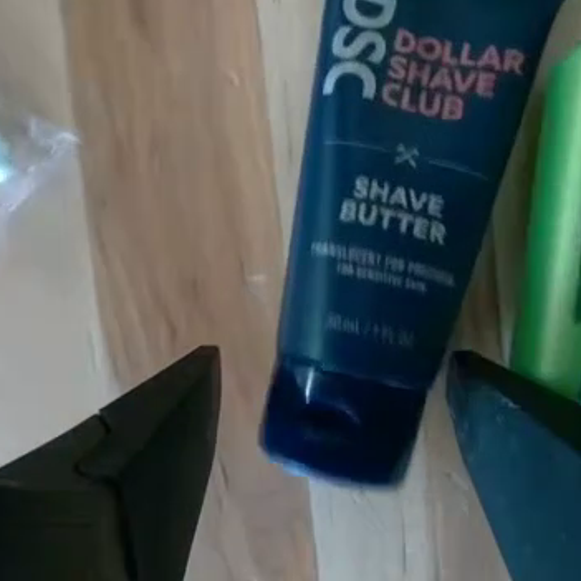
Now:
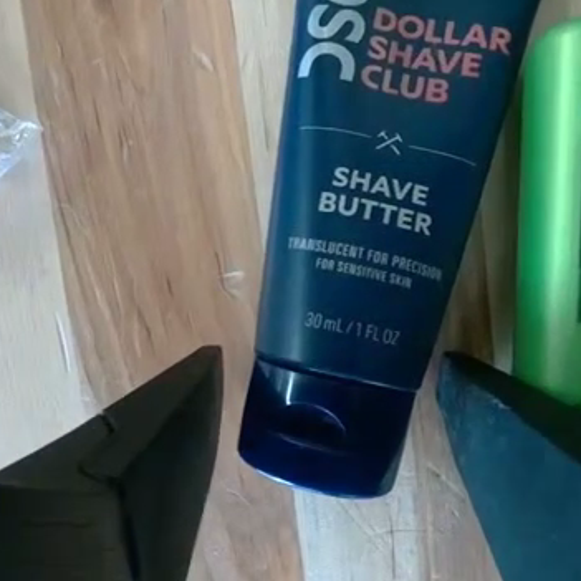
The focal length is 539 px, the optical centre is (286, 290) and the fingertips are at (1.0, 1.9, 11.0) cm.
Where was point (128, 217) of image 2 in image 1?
[157, 224]
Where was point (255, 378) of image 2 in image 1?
[278, 375]
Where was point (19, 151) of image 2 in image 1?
[56, 161]
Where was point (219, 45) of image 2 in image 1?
[246, 62]
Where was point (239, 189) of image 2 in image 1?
[263, 198]
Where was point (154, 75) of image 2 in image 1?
[185, 89]
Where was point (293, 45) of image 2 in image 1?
[318, 64]
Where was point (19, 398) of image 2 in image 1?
[49, 394]
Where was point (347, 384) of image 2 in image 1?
[363, 382]
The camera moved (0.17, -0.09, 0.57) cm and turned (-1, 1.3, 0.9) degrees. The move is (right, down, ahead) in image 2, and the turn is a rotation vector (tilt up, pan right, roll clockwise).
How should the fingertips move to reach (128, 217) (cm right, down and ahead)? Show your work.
Match in image 1: (157, 224)
Lens distortion: small
Without the rotation = (157, 224) rotated by (1, -1.3, -0.9) degrees = (143, 216)
Parallax in x = 143 − 128 = 15 px
Pixels from centre = 143 − 286 = -143 px
Depth = (focal length × move right − pixels from centre × move ahead) ÷ parallax = (539 × 0.17 − (-143) × 0.57) ÷ 15 = (91.63 − (-81.51)) ÷ 15 = 173.14 ÷ 15 = 11.5 cm
Right of the camera = (x − centre x) × depth ÷ focal length = (128 − 286) × 11.5 ÷ 539 = -3.4 cm
Down from the camera = (y − centre y) × depth ÷ focal length = (217 − 290) × 11.5 ÷ 539 = -1.6 cm
From the fingertips = (right, down, depth) − fingertips = (-3.4, -1.6, 11.5) − (1.0, 1.9, 11.0) = (-4.4, -3.5, 0.5) cm
Between the fingers? no
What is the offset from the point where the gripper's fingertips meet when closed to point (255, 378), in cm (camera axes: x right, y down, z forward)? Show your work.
Match in image 1: (278, 375)
Lens distortion: small
Without the rotation = (278, 375) rotated by (1, -1.3, -0.9) degrees = (267, 366)
Parallax in x = 267 − 255 = 12 px
Pixels from centre = 267 − 286 = -19 px
Depth = (focal length × move right − pixels from centre × move ahead) ÷ parallax = (539 × 0.17 − (-19) × 0.57) ÷ 12 = (91.63 − (-10.83)) ÷ 12 = 102.46 ÷ 12 = 8.5 cm
Right of the camera = (x − centre x) × depth ÷ focal length = (255 − 286) × 8.5 ÷ 539 = -0.5 cm
Down from the camera = (y − centre y) × depth ÷ focal length = (378 − 290) × 8.5 ÷ 539 = 1.4 cm
From the fingertips = (right, down, depth) − fingertips = (-0.5, 1.4, 8.5) − (1.0, 1.9, 11.0) = (-1.5, -0.5, -2.5) cm
Between the fingers? maybe
